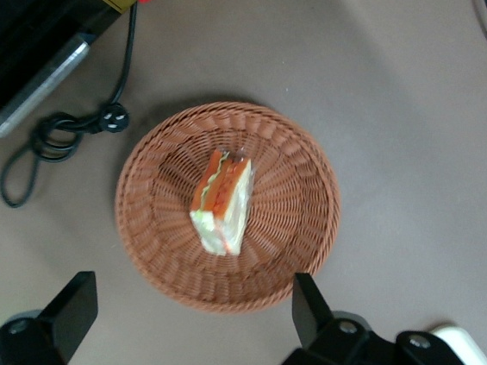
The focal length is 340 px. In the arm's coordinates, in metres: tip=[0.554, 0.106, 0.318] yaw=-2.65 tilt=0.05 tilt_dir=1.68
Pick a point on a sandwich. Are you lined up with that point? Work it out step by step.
Sandwich: pixel (224, 204)
Spot straight below the gripper: (214, 169)
Error right in the picture ≈ 0.012 m
Error up in the picture ≈ -0.027 m
Picture right, in the arm's axes = (cos(yaw), sin(yaw)) = (cos(-2.65), sin(-2.65)) = (-0.882, -0.472)
Picture up, in the arm's axes = (-sin(yaw), cos(yaw)) = (0.472, -0.882)
Move = error right · picture right + error up · picture up = 0.012 · (-0.882, -0.472) + (-0.027) · (0.472, -0.882) = (-0.023, 0.018) m
Goal = tip + move = (0.554, 0.106) + (-0.023, 0.018) = (0.531, 0.124) m
Distance to move = √((-0.023)² + 0.018²) = 0.029 m
Lined up (within 0.02 m)? 0.029 ≥ 0.02, so no
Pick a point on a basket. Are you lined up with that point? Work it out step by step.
Basket: pixel (289, 252)
Spot straight below the gripper: (214, 169)
Error right in the picture ≈ 0.105 m
Error up in the picture ≈ -0.133 m
Picture right, in the arm's axes = (cos(yaw), sin(yaw)) = (cos(-2.65), sin(-2.65)) = (-0.882, -0.472)
Picture up, in the arm's axes = (-sin(yaw), cos(yaw)) = (0.472, -0.882)
Move = error right · picture right + error up · picture up = 0.105 · (-0.882, -0.472) + (-0.133) · (0.472, -0.882) = (-0.155, 0.068) m
Goal = tip + move = (0.554, 0.106) + (-0.155, 0.068) = (0.399, 0.174) m
Distance to move = √((-0.155)² + 0.068²) = 0.169 m
Lined up (within 0.02 m)? 0.169 ≥ 0.02, so no
